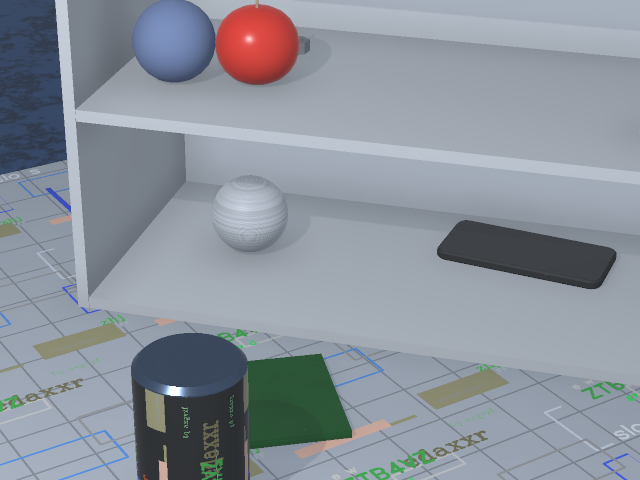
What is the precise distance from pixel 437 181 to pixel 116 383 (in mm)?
388

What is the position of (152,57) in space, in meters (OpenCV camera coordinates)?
(-0.131, -0.143, 1.153)

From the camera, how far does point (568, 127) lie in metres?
1.11

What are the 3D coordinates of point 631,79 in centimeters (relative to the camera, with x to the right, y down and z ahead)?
(25.5, -13.1, 120.3)

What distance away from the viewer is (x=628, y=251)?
1290 mm

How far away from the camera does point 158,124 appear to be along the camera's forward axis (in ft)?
3.68

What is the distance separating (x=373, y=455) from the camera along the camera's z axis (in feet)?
3.38

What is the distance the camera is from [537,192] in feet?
4.35

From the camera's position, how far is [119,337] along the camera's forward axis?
1.17 metres

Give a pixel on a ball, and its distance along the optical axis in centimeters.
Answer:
(249, 213), 124.2 centimeters

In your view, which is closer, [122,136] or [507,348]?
[507,348]

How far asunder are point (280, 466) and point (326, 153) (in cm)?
42.1

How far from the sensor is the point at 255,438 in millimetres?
1035

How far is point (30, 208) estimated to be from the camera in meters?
1.38

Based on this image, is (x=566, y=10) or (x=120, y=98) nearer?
(x=120, y=98)

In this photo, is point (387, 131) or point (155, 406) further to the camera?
point (387, 131)

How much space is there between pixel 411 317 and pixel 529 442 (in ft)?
0.58

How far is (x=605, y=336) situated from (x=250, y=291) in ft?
0.95
